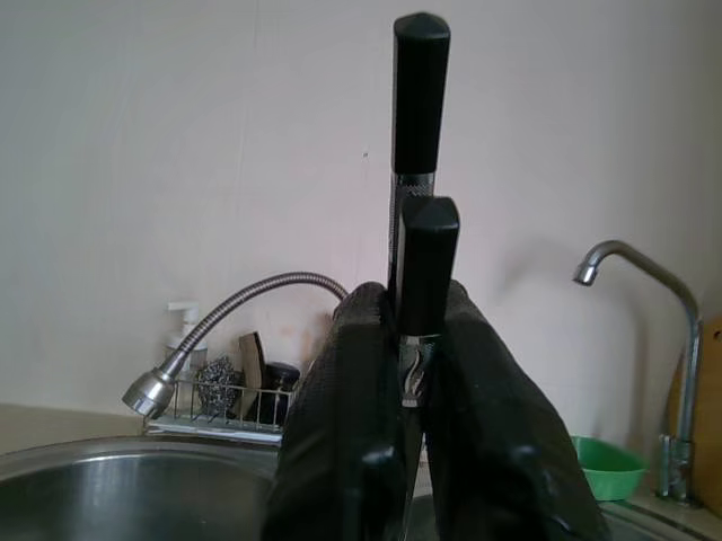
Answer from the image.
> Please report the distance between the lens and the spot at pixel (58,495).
51.2 centimeters, roughly.
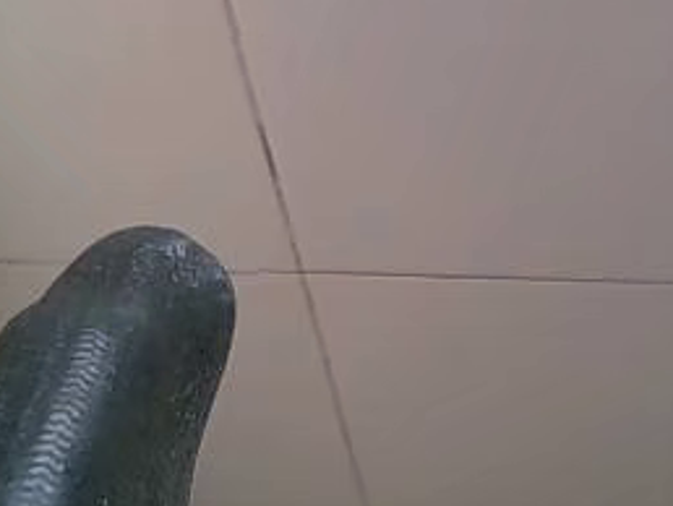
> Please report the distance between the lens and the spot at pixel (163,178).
48.1 centimeters, roughly.
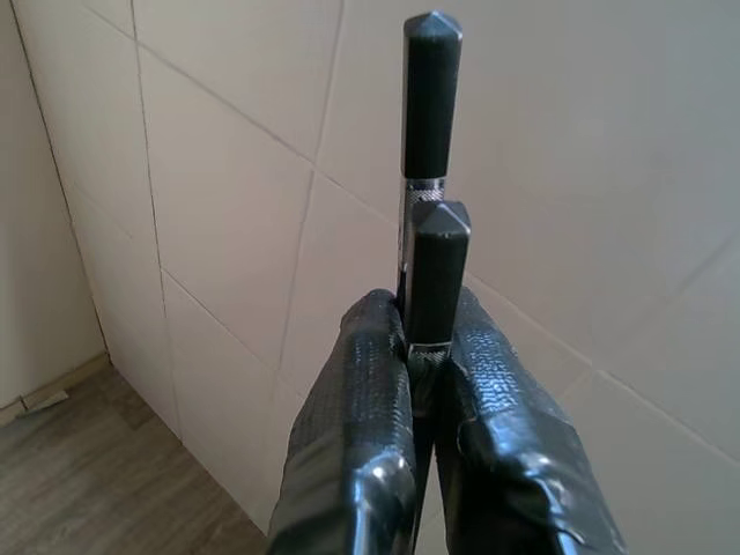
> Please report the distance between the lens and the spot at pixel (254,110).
31.5 centimeters, roughly.
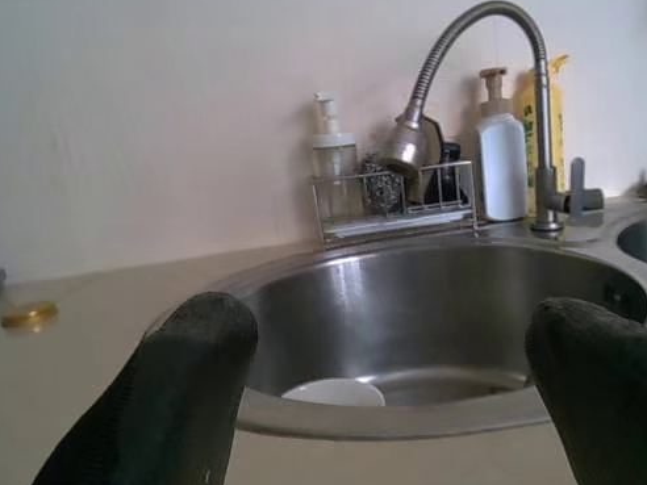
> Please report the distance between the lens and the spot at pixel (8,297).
66.1 centimeters, roughly.
